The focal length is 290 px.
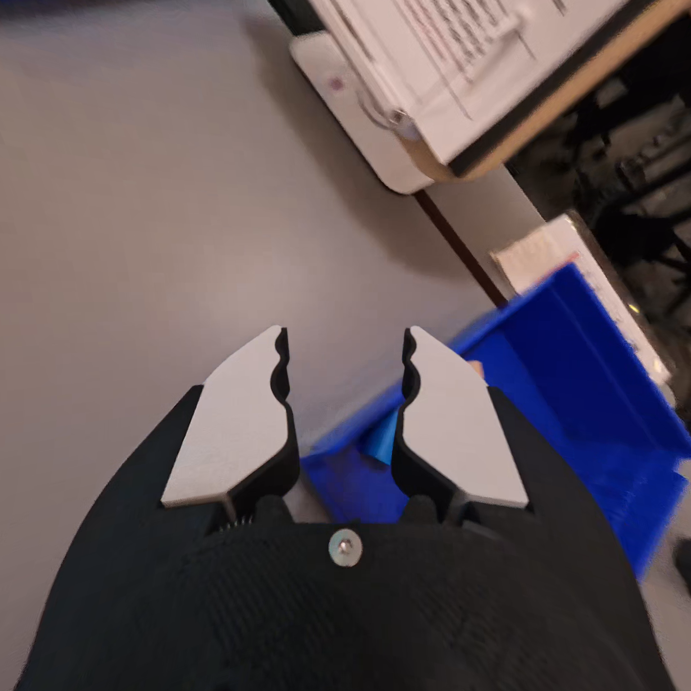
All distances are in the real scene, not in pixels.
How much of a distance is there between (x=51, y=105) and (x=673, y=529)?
87.0 cm

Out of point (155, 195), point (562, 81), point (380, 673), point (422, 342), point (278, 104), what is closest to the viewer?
point (380, 673)

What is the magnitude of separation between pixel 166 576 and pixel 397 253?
0.334 meters

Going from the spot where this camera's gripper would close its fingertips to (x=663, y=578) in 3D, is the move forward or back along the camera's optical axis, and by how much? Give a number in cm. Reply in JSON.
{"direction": "forward", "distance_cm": 23.6}

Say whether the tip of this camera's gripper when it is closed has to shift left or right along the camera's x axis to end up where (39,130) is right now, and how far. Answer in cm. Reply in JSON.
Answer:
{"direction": "left", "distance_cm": 26.0}

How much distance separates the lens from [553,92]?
19.6 cm

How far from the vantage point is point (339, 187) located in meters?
0.329

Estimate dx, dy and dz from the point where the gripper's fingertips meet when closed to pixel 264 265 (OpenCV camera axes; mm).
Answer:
(-80, -71, 139)

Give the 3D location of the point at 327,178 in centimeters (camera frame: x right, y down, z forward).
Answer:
(-2.0, -18.8, 32.7)

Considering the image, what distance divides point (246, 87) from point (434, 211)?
0.253 meters

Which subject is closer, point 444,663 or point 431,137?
point 444,663

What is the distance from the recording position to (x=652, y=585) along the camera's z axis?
0.372 meters

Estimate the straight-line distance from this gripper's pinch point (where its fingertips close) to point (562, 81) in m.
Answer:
0.225

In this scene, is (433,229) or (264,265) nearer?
(264,265)

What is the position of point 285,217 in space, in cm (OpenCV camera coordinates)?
(-6.3, -13.2, 30.1)

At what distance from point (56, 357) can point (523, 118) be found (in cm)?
38.5

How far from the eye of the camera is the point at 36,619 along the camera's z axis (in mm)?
186

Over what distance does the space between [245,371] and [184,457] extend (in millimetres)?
34

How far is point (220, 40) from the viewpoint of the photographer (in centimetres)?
31.9

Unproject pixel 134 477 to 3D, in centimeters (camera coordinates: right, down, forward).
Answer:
(-4.7, 3.0, 6.5)

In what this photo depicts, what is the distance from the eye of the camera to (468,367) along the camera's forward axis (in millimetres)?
100

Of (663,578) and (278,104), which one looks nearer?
(278,104)

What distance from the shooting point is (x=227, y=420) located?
79mm

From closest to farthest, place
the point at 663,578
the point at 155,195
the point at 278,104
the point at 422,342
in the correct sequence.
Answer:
1. the point at 422,342
2. the point at 155,195
3. the point at 278,104
4. the point at 663,578

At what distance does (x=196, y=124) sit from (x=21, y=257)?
7.68 inches

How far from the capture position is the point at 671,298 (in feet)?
5.531

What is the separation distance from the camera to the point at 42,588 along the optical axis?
0.190m
